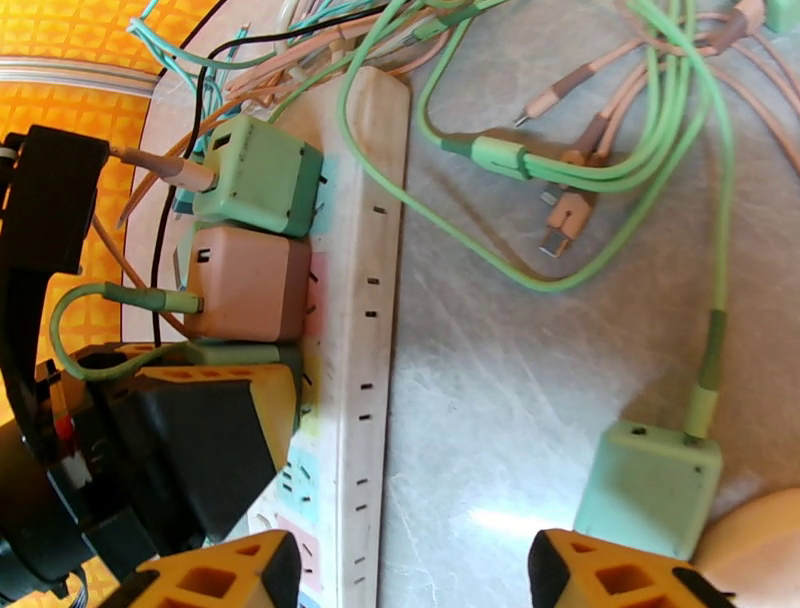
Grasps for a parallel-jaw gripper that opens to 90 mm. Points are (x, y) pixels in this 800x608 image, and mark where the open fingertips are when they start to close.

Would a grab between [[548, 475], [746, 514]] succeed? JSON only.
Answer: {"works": false, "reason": "blocked"}

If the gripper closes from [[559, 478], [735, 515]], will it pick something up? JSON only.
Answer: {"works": false, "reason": "blocked"}

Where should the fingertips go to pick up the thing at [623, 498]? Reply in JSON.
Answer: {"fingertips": [[582, 396], [755, 433]]}

